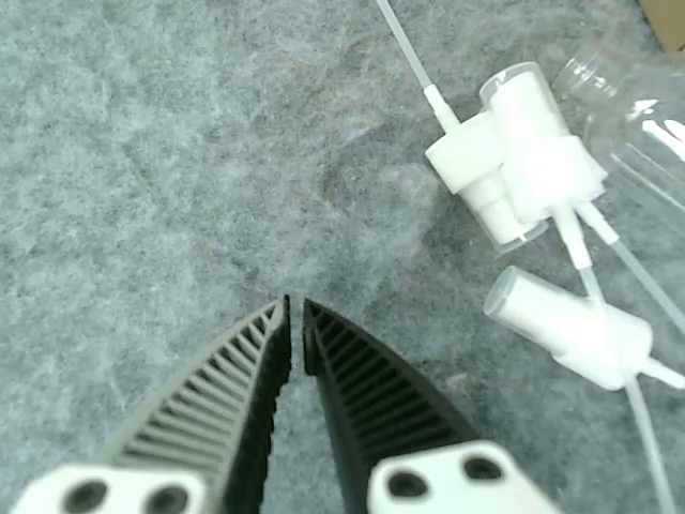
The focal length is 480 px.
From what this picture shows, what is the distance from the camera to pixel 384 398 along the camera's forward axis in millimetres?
94

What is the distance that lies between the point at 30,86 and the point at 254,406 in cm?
14.1

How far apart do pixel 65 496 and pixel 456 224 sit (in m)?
0.118

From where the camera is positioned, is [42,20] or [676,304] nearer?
[676,304]

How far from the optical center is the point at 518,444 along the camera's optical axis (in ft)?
0.446

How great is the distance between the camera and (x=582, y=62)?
0.155 m

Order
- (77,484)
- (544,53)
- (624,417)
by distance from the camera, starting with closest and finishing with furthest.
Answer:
(77,484)
(624,417)
(544,53)

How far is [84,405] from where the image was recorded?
0.461 feet

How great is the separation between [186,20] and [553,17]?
0.123 metres

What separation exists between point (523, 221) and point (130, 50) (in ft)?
0.456

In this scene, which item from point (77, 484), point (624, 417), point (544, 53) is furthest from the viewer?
point (544, 53)

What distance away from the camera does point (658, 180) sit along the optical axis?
0.490ft

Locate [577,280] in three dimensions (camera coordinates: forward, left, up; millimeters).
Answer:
(144, -70, -6)

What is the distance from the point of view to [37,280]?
0.148 m

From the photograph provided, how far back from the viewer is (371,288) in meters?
0.145

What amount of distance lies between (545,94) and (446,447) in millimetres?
109

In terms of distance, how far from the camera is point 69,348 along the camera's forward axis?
0.472 ft

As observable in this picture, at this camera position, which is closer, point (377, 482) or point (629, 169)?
point (377, 482)

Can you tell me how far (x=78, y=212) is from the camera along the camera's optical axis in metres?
0.152

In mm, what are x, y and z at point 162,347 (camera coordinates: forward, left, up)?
(143, 53, -26)

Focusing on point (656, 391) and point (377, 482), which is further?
point (656, 391)

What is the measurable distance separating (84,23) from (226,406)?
14.7 cm

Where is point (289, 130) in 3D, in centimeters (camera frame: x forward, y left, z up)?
(15.6, 1.7, 4.2)
